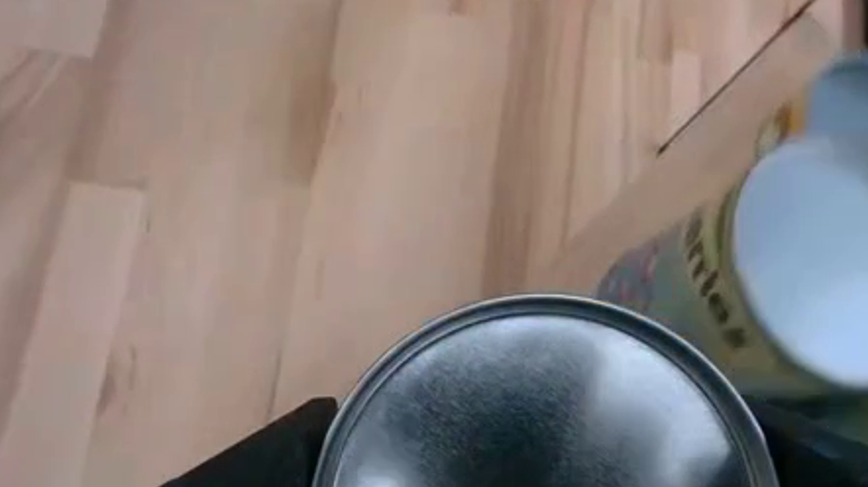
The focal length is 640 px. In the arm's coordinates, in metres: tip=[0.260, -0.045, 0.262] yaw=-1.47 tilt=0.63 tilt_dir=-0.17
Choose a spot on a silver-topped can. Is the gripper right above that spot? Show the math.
Silver-topped can: pixel (546, 484)
Going straight down, the gripper lands at: (542, 422)
Gap right in the image ≈ 0.000 m
Gap up in the image ≈ -0.010 m
Image right, in the arm's axes = (cos(yaw), sin(yaw)) = (cos(-1.47), sin(-1.47)) = (0.101, -0.995)
Image up, in the arm's axes = (-sin(yaw), cos(yaw)) = (0.995, 0.101)
Move = gap right × image right + gap up × image up = 0.000 × (0.101, -0.995) + (-0.010) × (0.995, 0.101) = (-0.010, -0.001) m
New position = tip + move = (0.260, -0.045) + (-0.010, -0.001) = (0.250, -0.046) m
Length of the move = √((-0.010)² + (-0.001)²) = 0.010 m
Lined up (within 0.02 m)? 0.010 < 0.02, so yes
